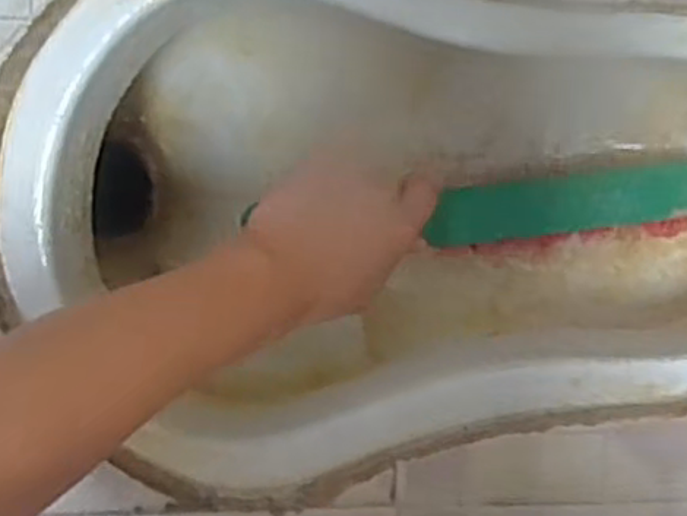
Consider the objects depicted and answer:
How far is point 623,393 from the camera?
505mm

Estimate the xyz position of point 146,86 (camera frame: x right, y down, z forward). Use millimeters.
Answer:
(-140, -123, 648)

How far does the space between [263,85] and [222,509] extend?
28.0cm

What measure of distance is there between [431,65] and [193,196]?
212mm

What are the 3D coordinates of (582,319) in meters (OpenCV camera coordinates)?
(0.160, 0.041, 0.605)

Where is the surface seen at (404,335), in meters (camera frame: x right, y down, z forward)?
(0.041, 0.051, 0.608)

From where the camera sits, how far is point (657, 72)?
0.569m

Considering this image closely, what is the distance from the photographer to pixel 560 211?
1.853 ft

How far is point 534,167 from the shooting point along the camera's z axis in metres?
0.608

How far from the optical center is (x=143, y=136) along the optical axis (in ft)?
2.244

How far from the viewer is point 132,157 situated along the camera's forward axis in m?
0.692

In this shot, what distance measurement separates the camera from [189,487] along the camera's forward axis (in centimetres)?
50.0

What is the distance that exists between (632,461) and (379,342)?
183 millimetres

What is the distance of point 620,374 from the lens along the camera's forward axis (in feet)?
1.659

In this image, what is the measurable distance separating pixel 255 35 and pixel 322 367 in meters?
0.221

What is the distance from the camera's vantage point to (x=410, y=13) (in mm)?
478

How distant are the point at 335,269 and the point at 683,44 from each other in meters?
0.225
